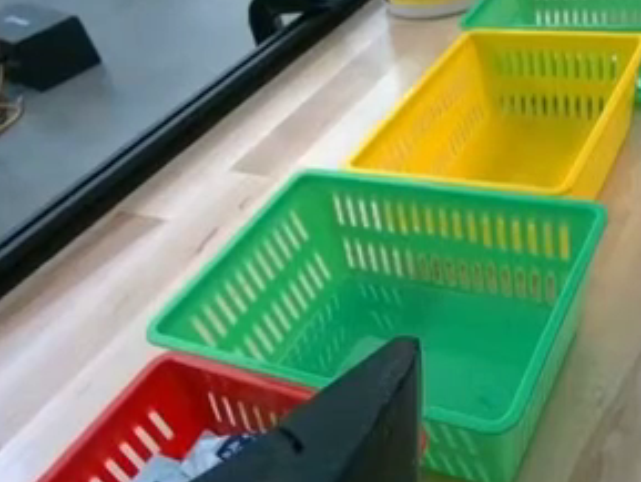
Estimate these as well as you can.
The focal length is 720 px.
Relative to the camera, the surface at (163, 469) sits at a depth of 10 inches.
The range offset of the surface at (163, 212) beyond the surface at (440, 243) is 6 inches.
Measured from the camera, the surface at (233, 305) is 13 inches away.
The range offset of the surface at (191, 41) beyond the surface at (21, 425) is 112 inches.
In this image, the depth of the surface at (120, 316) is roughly 16 inches.
